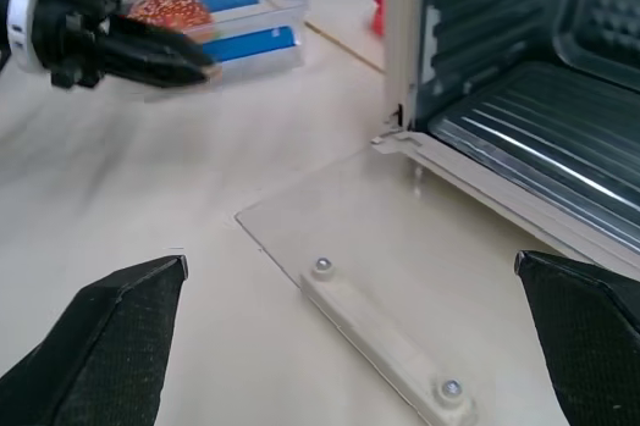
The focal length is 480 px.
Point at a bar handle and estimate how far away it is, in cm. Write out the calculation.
Position in the image: (381, 352)
Edge pixels: (372, 364), (403, 333)
Size in the image = √((403 − 372)² + (364 − 333)²) = 44 px
Actual size ≈ 2.3 cm
Distance = focal length × actual size ÷ size in the image = 480 × 2.3 ÷ 44 = 25.1 cm
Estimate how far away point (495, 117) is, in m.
0.356
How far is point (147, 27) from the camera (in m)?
0.319
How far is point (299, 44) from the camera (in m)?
0.484
